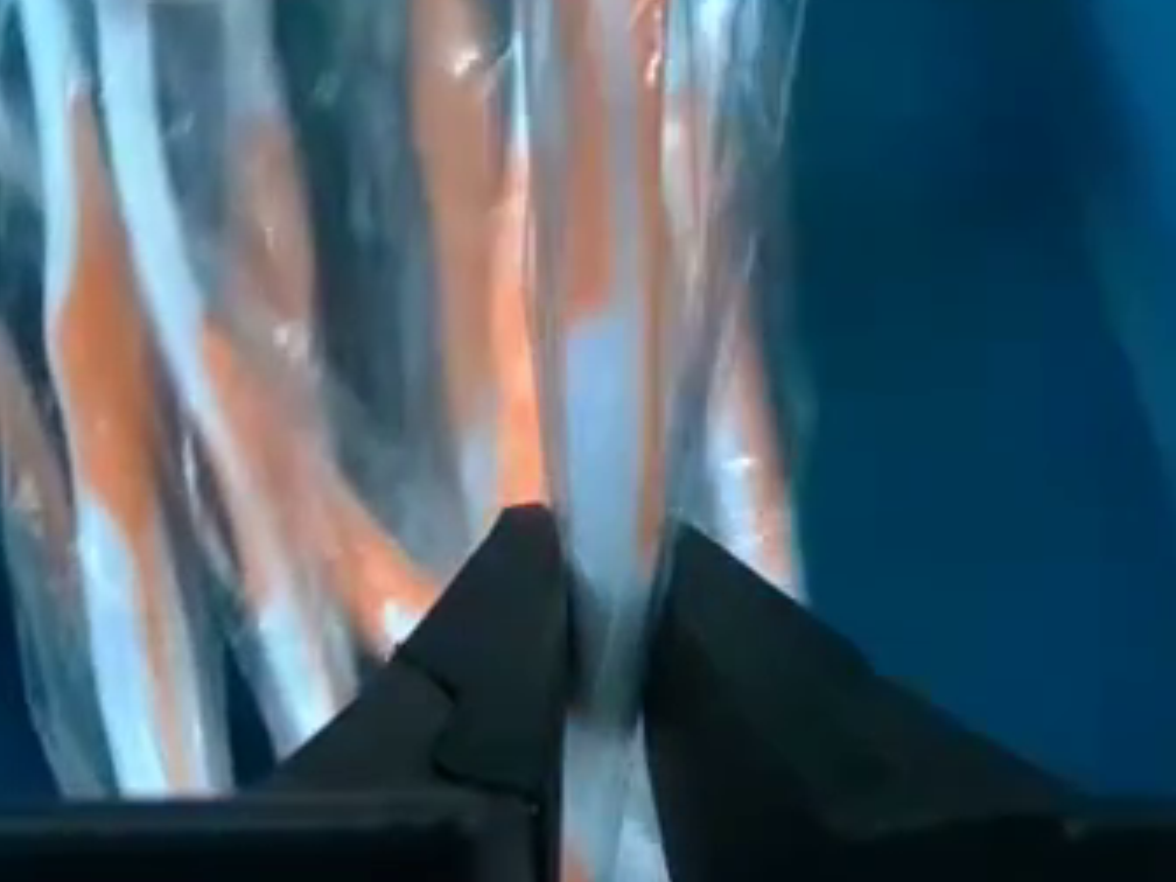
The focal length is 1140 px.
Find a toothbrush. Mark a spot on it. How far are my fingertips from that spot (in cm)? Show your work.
Where the fingertips would meet: at (598, 562), depth ≈ 11.0 cm
Toothbrush: at (152, 635), depth ≈ 15.1 cm
Forward = object depth − fingertip depth = 15.1 − 11.0 = 4.1 cm
Right of the fingertips ≈ -5.5 cm
Down from the fingertips ≈ 1.7 cm
Total distance = √(forward² + right² + down²) = √(4.1² + (-5.5)² + 1.7²) = 7.1 cm
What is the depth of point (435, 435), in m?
0.143
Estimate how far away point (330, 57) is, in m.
0.136
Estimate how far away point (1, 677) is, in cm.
16.1
